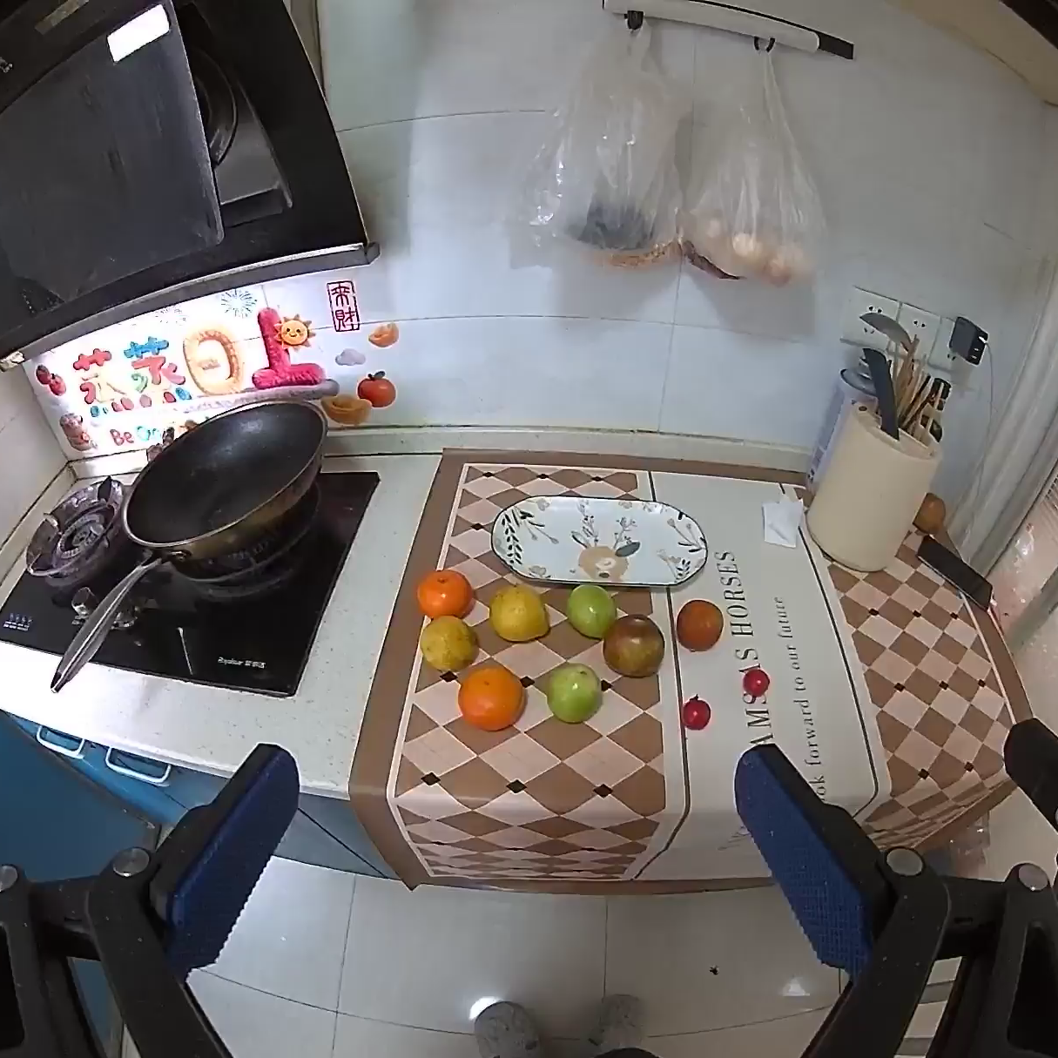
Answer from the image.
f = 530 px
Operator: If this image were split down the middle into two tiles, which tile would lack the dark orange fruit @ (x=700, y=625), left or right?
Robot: Left.
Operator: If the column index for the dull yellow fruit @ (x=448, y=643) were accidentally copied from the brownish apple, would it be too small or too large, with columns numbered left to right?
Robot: Too large.
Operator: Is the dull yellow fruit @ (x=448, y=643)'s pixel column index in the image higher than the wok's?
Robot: Yes.
